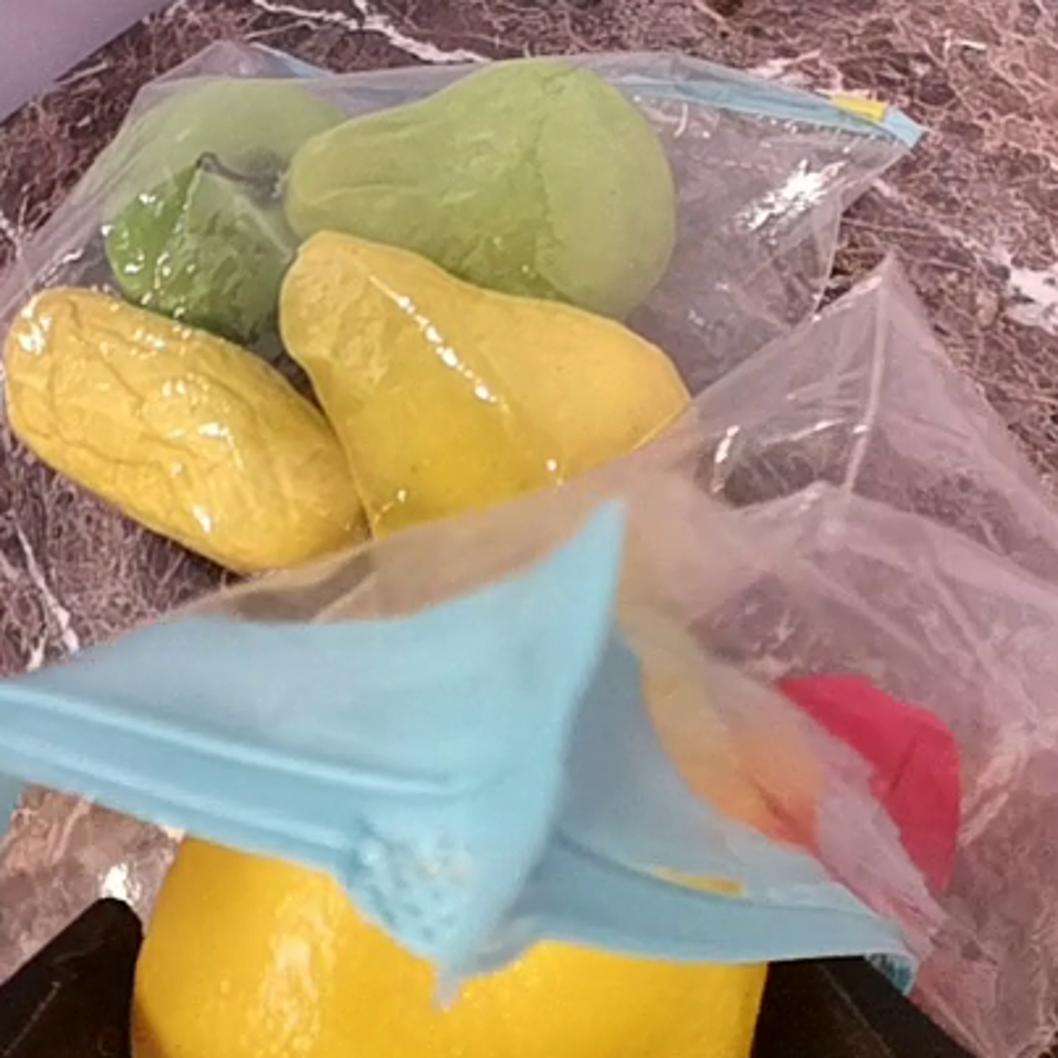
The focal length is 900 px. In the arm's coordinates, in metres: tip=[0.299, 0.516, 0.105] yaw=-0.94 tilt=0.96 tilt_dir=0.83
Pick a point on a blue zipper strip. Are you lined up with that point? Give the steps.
Blue zipper strip: at (342, 733)
Where the gripper would land if lowered straight down: (451, 957)
Error right in the picture ≈ 0.005 m (as if seen from straight overhead; perspective puts the point's pixel left of the landing spot)
Error up in the picture ≈ 0.016 m
Picture right, in the arm's axes = (cos(yaw), sin(yaw)) = (cos(-0.94), sin(-0.94)) = (0.590, -0.808)
Picture up, in the arm's axes = (-sin(yaw), cos(yaw)) = (0.808, 0.590)
Move = error right · picture right + error up · picture up = 0.005 · (0.590, -0.808) + 0.016 · (0.808, 0.590) = (0.016, 0.005) m
New position = tip + move = (0.299, 0.516) + (0.016, 0.005) = (0.315, 0.521) m
Length of the move = √(0.016² + 0.005²) = 0.017 m
Lined up (within 0.02 m)? 0.017 < 0.02, so yes
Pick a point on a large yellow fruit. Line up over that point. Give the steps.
Large yellow fruit: at (447, 1027)
Where the gripper would land if lowered straight down: (451, 957)
Error right in the picture ≈ 0.008 m
Error up in the picture ≈ -0.006 m
Picture right, in the arm's axes = (cos(yaw), sin(yaw)) = (cos(-0.94), sin(-0.94)) = (0.590, -0.808)
Picture up, in the arm's axes = (-sin(yaw), cos(yaw)) = (0.808, 0.590)
Move = error right · picture right + error up · picture up = 0.008 · (0.590, -0.808) + (-0.006) · (0.808, 0.590) = (0.000, -0.010) m
New position = tip + move = (0.299, 0.516) + (0.000, -0.010) = (0.299, 0.506) m
Length of the move = √(0.000² + (-0.010)²) = 0.010 m
Lined up before the move (within 0.02 m)? 0.010 < 0.02, so yes
